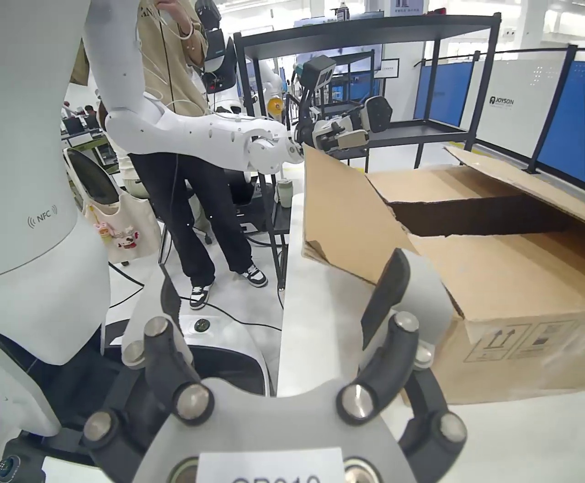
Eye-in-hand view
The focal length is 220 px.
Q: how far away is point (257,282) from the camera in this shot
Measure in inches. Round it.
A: 51
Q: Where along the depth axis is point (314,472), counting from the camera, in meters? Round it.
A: 0.05
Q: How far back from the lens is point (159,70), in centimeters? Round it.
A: 72
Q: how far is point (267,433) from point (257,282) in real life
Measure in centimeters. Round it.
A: 126
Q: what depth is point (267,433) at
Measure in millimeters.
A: 57
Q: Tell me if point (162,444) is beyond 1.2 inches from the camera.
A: yep
